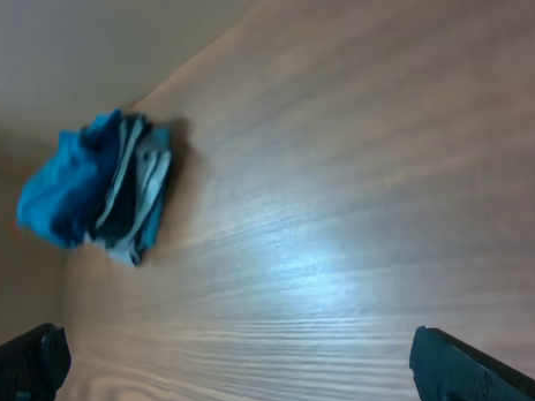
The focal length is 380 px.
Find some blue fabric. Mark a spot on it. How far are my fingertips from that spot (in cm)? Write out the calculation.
Where the fingertips would meet: pixel (239, 343), depth ≈ 9.5 cm
Blue fabric: pixel (65, 189), depth ≈ 61.0 cm
Ahead = object depth − fingertip depth = 61.0 − 9.5 = 51.5 cm
Right of the fingertips ≈ -28.6 cm
Down from the fingertips ≈ -6.2 cm
Total distance = √(ahead² + right² + down²) = √(51.5² + (-28.6)² + (-6.2)²) = 59.2 cm
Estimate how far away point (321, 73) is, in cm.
48.4
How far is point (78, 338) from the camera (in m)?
0.848
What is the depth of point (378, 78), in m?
0.420
